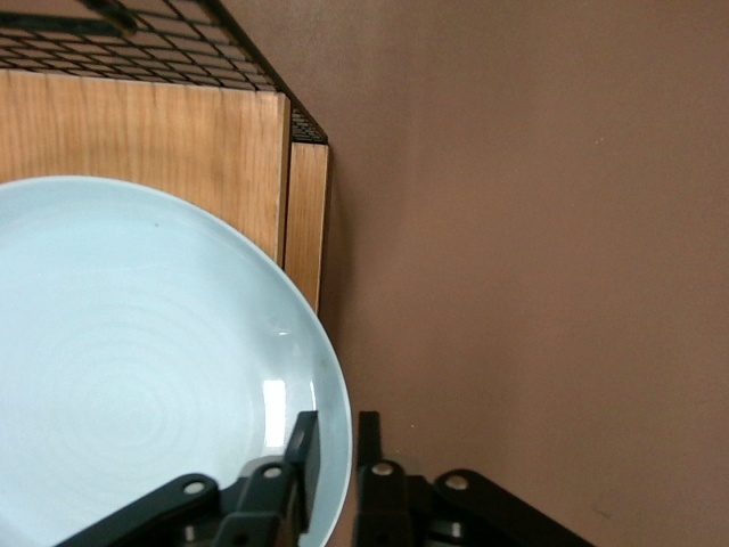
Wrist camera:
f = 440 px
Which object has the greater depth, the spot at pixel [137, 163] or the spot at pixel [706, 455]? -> the spot at pixel [706, 455]
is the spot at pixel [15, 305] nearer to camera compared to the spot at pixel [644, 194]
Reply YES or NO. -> YES
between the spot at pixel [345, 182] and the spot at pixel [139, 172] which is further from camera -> the spot at pixel [345, 182]
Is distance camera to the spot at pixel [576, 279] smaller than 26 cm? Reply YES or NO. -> NO
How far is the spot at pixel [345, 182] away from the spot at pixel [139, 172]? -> 17 cm
